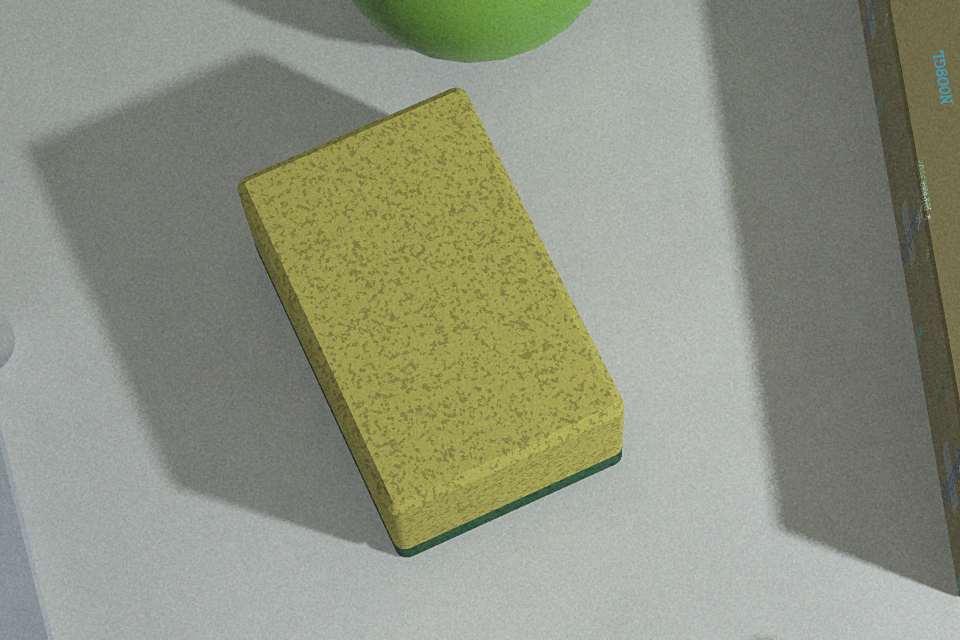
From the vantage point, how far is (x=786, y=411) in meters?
0.578

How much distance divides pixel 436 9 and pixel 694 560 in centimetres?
13.4

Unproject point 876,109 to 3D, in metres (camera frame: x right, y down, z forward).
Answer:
(0.093, -0.049, 0.602)

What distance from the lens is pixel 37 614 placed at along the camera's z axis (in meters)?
0.560

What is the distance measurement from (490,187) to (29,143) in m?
0.120

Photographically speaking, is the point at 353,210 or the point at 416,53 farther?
the point at 416,53

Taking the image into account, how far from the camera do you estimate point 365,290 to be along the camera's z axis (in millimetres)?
553

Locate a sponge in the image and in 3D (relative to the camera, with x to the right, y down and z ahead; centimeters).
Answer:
(434, 321), at (-1.0, 0.0, 55.0)

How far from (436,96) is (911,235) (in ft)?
0.362

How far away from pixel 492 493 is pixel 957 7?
150 millimetres

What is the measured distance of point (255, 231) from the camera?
0.564 metres

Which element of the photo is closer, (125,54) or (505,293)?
(505,293)

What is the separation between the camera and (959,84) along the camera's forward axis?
0.565 metres

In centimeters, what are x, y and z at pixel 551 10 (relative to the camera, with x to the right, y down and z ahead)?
(1.6, -6.9, 57.5)

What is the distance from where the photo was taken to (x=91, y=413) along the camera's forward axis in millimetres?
585

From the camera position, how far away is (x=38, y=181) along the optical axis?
0.606 m

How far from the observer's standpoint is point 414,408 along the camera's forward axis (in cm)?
54.3
